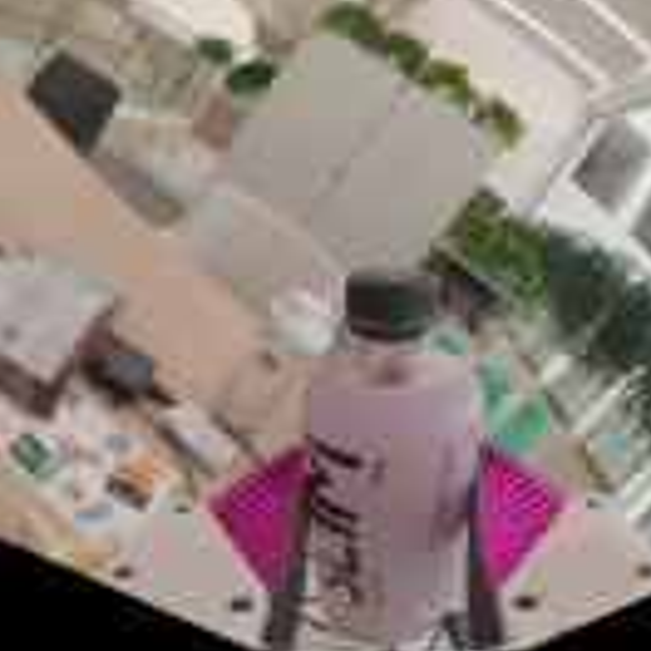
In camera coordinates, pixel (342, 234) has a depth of 259.2 centimetres.
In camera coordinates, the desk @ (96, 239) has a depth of 74.2 centimetres.
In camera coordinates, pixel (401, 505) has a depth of 10.5 centimetres.
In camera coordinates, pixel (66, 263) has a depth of 57.8 centimetres.
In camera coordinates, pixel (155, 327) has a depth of 66.8 centimetres.
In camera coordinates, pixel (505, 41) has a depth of 446.4 centimetres.
